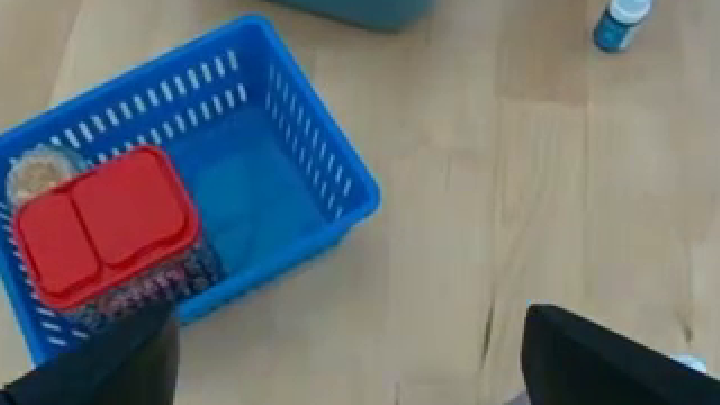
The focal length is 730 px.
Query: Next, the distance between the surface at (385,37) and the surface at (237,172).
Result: ~11.2 centimeters
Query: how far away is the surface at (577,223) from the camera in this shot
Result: ~36.0 centimeters
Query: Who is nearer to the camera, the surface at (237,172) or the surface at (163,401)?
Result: the surface at (163,401)
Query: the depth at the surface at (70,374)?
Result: ~7.5 centimeters
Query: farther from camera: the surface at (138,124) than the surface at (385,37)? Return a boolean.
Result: false
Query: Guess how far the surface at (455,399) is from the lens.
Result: ~32.6 centimeters
